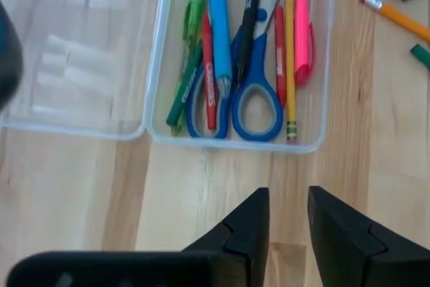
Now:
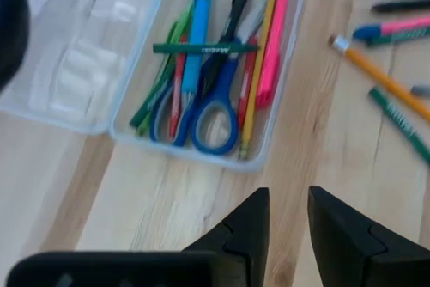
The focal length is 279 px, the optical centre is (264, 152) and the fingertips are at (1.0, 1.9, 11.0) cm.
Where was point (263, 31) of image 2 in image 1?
out of view
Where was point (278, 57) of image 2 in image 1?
[310, 24]
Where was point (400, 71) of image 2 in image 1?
out of view
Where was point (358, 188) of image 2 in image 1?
[416, 154]
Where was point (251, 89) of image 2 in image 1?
[287, 65]
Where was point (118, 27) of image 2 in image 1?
[124, 14]
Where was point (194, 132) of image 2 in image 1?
[236, 120]
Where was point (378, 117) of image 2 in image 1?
[423, 75]
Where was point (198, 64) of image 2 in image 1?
[227, 44]
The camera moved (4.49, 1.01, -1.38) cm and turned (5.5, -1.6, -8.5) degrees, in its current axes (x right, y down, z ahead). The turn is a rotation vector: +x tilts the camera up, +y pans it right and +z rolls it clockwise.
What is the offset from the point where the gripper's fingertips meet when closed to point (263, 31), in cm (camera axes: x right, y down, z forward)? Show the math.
Same point in image 1: out of view, so can't triangulate
Estimated depth ≈ 25.5 cm
Right of the camera = (x − centre x) × depth / focal length = (263 − 264) × 25.5 / 279 = -0.1 cm
Down from the camera = (y − centre y) × depth / focal length = (31 − 152) × 25.5 / 279 = -11.1 cm
From the fingertips = (right, down, depth) − fingertips = (-0.1, -11.1, 25.5) − (1.0, 1.9, 11.0) = (-1.1, -13.0, 14.5) cm
Between the fingers? no
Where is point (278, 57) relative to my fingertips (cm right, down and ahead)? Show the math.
Same point in image 1: (310, 24)
Lens distortion: small
Corrected for the turn = (310, 24) rotated by (-5.5, 1.6, 8.5) degrees = (332, 63)
Shift in x = 332 − 278 = 54 px
Pixels from centre = 332 − 264 = 68 px
Depth = (focal length × move right − pixels from centre × move ahead) / shift = (279 × 4.49 − 68 × (-1.38)) / 54 = (1252.71 − (-93.84)) / 54 = 1346.55 / 54 = 24.9 cm
Right of the camera = (x − centre x) × depth / focal length = (278 − 264) × 24.9 / 279 = 1.2 cm
Down from the camera = (y − centre y) × depth / focal length = (57 − 152) × 24.9 / 279 = -8.5 cm
From the fingertips = (right, down, depth) − fingertips = (1.2, -8.5, 24.9) − (1.0, 1.9, 11.0) = (0.2, -10.4, 13.9) cm
Between the fingers? no
